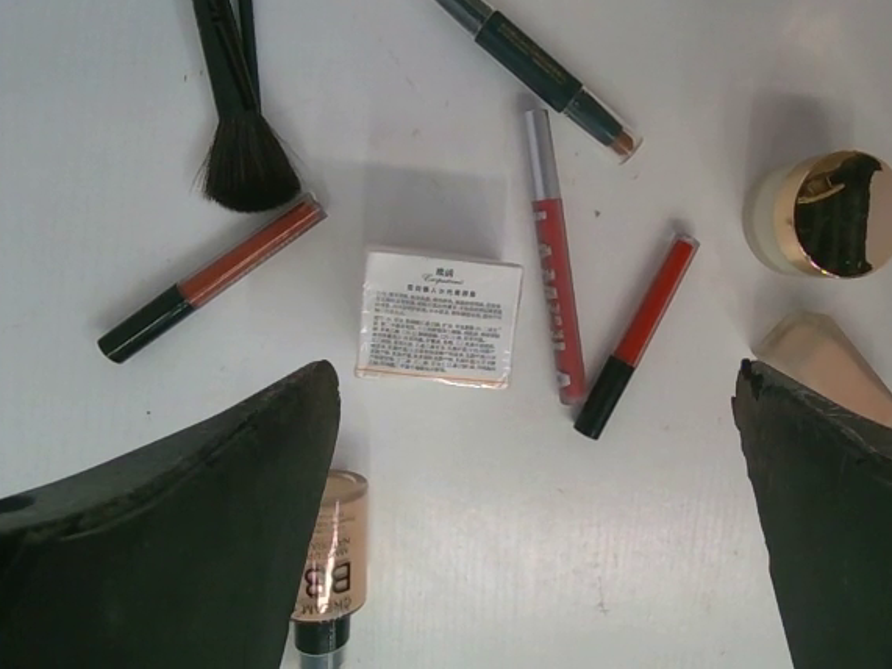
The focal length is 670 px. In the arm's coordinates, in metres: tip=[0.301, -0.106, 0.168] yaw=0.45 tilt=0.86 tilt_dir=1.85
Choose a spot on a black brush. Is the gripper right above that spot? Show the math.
Black brush: at (250, 180)
Where the gripper would land: (485, 333)
Gap right in the picture ≈ -0.090 m
Gap up in the picture ≈ 0.061 m
Picture right, in the arm's axes = (cos(yaw), sin(yaw)) = (cos(0.45), sin(0.45)) = (0.900, 0.435)
Picture up, in the arm's axes = (-sin(yaw), cos(yaw)) = (-0.435, 0.900)
Move = gap right × picture right + gap up × picture up = -0.090 × (0.900, 0.435) + 0.061 × (-0.435, 0.900) = (-0.108, 0.016) m
New position = tip + move = (0.301, -0.106) + (-0.108, 0.016) = (0.193, -0.090) m
Length of the move = √((-0.108)² + 0.016²) = 0.109 m
Lined up (within 0.02 m)? 0.109 ≥ 0.02, so no
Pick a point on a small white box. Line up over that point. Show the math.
Small white box: at (439, 308)
Where the gripper would land: (485, 333)
Gap right in the picture ≈ -0.017 m
Gap up in the picture ≈ 0.011 m
Picture right, in the arm's axes = (cos(yaw), sin(yaw)) = (cos(0.45), sin(0.45)) = (0.900, 0.435)
Picture up, in the arm's axes = (-sin(yaw), cos(yaw)) = (-0.435, 0.900)
Move = gap right × picture right + gap up × picture up = -0.017 × (0.900, 0.435) + 0.011 × (-0.435, 0.900) = (-0.020, 0.003) m
New position = tip + move = (0.301, -0.106) + (-0.020, 0.003) = (0.281, -0.103) m
Length of the move = √((-0.020)² + 0.003²) = 0.02022 m
Already lined up (within 0.02 m)? 0.02022 ≥ 0.02, so no
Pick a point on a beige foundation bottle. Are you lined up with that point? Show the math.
Beige foundation bottle: at (333, 582)
Where the gripper would land: (485, 333)
Gap right in the picture ≈ -0.060 m
Gap up in the picture ≈ -0.101 m
Picture right, in the arm's axes = (cos(yaw), sin(yaw)) = (cos(0.45), sin(0.45)) = (0.900, 0.435)
Picture up, in the arm's axes = (-sin(yaw), cos(yaw)) = (-0.435, 0.900)
Move = gap right × picture right + gap up × picture up = -0.060 × (0.900, 0.435) + (-0.101) × (-0.435, 0.900) = (-0.010, -0.117) m
New position = tip + move = (0.301, -0.106) + (-0.010, -0.117) = (0.291, -0.223) m
Length of the move = √((-0.010)² + (-0.117)²) = 0.117 m
Lined up (within 0.02 m)? 0.117 ≥ 0.02, so no
